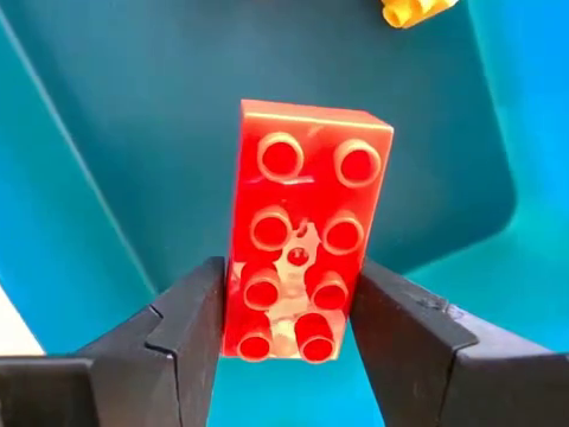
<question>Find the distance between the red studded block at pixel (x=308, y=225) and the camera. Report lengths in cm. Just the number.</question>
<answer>8.9</answer>
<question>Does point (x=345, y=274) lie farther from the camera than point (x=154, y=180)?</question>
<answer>nope</answer>
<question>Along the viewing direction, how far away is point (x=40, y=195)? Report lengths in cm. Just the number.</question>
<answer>12.1</answer>
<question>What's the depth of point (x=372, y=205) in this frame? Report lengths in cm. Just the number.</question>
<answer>8.9</answer>
